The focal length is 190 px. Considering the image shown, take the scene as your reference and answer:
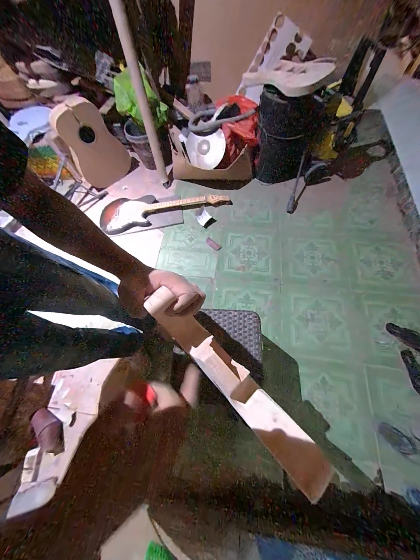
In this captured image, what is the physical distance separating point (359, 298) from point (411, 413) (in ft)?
1.826

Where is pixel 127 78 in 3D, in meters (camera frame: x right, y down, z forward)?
(-0.499, -1.215, 1.157)

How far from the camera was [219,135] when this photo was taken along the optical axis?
4.117 feet

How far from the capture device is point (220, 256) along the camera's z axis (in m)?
1.247

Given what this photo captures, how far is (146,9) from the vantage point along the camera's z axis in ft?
3.365

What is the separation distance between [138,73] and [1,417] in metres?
1.971

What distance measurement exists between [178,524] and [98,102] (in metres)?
2.409

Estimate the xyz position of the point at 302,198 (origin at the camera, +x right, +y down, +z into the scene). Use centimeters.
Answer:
(67.4, -59.4, 138.7)

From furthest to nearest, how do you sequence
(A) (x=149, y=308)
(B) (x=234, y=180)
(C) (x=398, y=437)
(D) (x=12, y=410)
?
(B) (x=234, y=180) → (D) (x=12, y=410) → (C) (x=398, y=437) → (A) (x=149, y=308)

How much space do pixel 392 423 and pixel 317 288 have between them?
69.0 centimetres

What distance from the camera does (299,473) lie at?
30.42 inches

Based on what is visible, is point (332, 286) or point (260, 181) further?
point (260, 181)

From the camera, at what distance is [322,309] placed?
107.7 cm

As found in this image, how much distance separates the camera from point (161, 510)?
0.739 m

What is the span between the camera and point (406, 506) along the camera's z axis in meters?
0.723

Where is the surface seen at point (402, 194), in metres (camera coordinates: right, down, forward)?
(1.232, -0.548, 1.213)

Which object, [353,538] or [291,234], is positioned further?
[291,234]

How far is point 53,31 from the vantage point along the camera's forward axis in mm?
1139

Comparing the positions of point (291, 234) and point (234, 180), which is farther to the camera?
point (234, 180)

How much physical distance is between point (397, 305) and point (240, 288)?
0.850 m

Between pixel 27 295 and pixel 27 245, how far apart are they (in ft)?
0.451

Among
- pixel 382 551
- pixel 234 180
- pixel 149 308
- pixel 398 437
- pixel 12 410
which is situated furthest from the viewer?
pixel 234 180

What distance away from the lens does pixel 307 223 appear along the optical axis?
1320 millimetres
